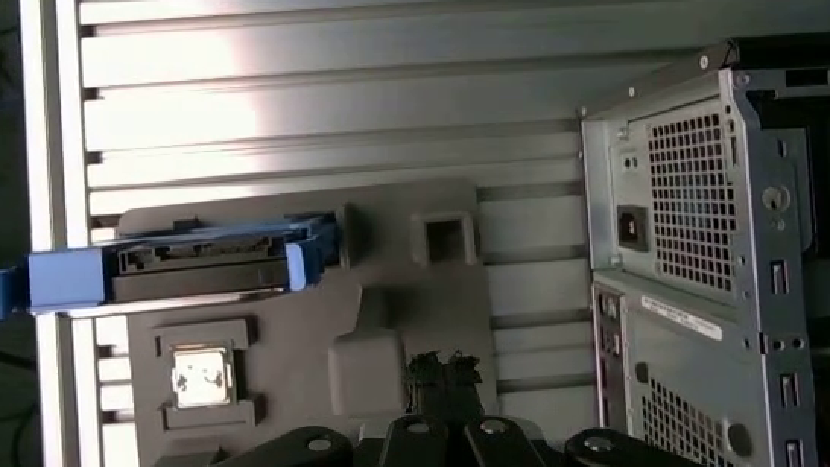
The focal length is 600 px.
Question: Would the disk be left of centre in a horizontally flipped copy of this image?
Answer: no

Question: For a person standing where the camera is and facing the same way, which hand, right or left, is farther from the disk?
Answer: right

